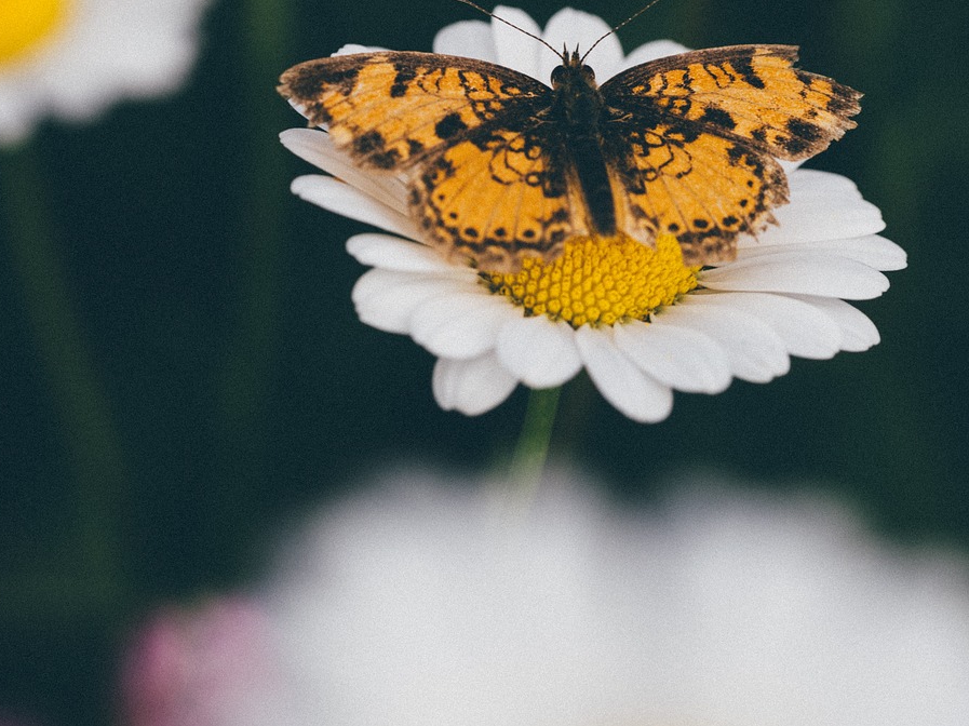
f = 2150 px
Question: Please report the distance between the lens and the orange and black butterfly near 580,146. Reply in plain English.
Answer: Relative to the camera, the orange and black butterfly near 580,146 sits at a depth of 0.13 m.

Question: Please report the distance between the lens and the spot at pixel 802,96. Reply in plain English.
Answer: Relative to the camera, the spot at pixel 802,96 sits at a depth of 0.14 m.

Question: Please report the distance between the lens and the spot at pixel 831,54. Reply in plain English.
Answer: Relative to the camera, the spot at pixel 831,54 sits at a depth of 0.19 m.

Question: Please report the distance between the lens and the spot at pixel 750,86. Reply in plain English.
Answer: Relative to the camera, the spot at pixel 750,86 sits at a depth of 0.14 m.

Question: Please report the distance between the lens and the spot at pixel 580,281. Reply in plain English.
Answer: Relative to the camera, the spot at pixel 580,281 sits at a depth of 0.13 m.

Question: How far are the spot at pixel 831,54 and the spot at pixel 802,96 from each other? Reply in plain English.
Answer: The estimated distance from the spot at pixel 802,96 to the spot at pixel 831,54 is 0.06 m.

